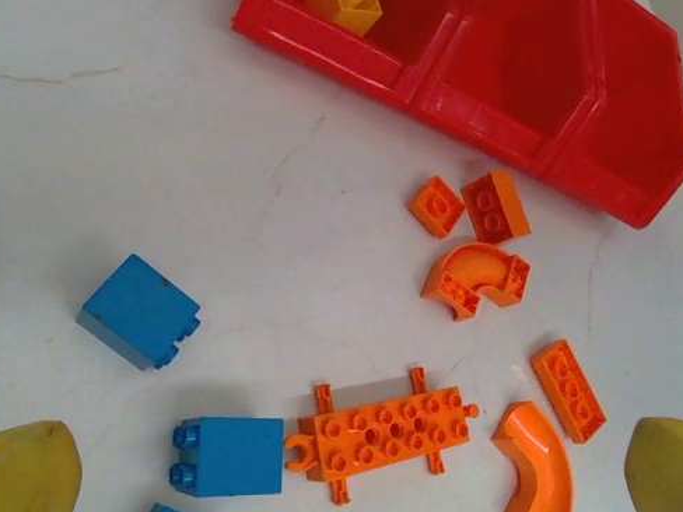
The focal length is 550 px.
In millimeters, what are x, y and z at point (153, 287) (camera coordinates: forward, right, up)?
(238, -81, -14)

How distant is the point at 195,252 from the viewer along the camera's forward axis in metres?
0.28

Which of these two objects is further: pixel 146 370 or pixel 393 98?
pixel 393 98

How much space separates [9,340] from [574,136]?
364mm

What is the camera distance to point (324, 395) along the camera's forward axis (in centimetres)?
29.0

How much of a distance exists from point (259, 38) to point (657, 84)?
0.36m

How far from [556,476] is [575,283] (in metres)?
0.15

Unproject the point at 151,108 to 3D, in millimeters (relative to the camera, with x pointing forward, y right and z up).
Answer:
(296, -103, 80)

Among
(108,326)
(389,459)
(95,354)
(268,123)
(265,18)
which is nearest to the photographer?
(108,326)

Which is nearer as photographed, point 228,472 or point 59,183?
point 228,472

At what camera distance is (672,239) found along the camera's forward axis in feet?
1.71

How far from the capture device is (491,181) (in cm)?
37.2

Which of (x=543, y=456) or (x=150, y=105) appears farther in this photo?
(x=543, y=456)

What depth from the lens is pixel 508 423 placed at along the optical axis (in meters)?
0.34

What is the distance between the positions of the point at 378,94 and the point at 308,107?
0.04 metres

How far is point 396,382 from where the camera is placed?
1.059ft

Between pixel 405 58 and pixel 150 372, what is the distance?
0.24m

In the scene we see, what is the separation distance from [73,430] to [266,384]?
0.09m

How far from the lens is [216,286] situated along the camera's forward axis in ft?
0.94

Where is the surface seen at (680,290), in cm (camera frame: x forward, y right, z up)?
(50.5, 31.4, -3.2)

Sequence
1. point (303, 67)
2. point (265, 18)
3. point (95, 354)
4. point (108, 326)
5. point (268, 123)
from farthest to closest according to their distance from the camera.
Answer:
point (303, 67) → point (268, 123) → point (265, 18) → point (95, 354) → point (108, 326)

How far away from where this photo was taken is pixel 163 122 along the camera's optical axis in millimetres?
297

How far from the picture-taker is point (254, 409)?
277 millimetres
